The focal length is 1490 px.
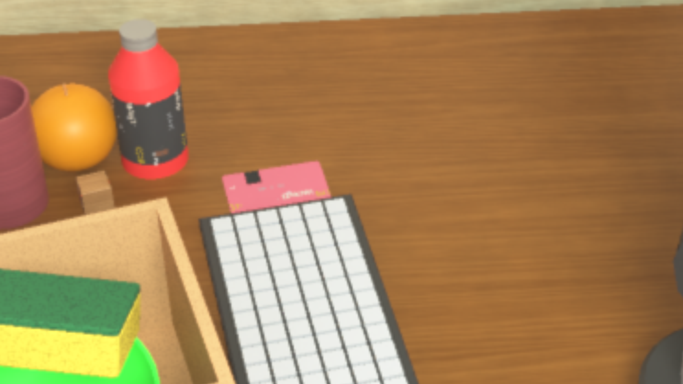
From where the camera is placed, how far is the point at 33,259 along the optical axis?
1081 mm

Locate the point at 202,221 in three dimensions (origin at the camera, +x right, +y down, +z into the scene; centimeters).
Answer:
(-11.4, 2.4, 123.7)

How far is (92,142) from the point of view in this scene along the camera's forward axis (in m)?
1.277

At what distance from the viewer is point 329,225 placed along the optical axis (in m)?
1.230

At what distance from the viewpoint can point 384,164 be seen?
1311 millimetres

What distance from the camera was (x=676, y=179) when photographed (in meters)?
1.285

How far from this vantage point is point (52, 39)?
4.841 feet

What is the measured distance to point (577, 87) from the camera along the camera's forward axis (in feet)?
4.569

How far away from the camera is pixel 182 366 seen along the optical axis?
1.127 metres

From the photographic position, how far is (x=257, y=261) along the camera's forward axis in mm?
1193

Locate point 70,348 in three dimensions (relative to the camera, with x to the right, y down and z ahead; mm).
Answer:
(-178, 102, 989)
